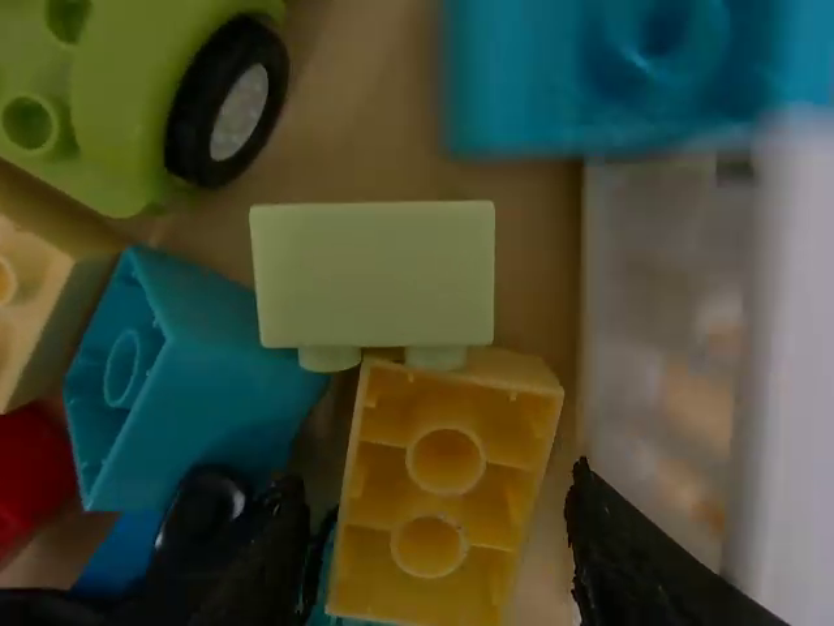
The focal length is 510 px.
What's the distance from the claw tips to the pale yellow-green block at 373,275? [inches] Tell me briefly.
Approximately 1.9 inches.

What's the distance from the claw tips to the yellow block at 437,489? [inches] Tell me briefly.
Approximately 0.6 inches.

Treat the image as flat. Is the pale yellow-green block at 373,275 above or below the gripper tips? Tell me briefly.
The pale yellow-green block at 373,275 appears above the gripper tips in the image.

